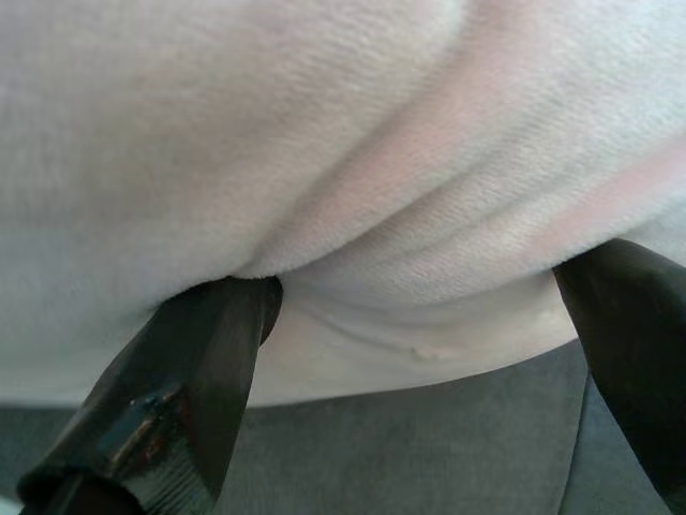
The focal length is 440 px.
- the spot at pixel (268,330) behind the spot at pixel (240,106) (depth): 3.5 centimeters.
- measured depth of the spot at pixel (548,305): 10.7 centimeters.
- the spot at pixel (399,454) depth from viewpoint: 33.4 centimeters.
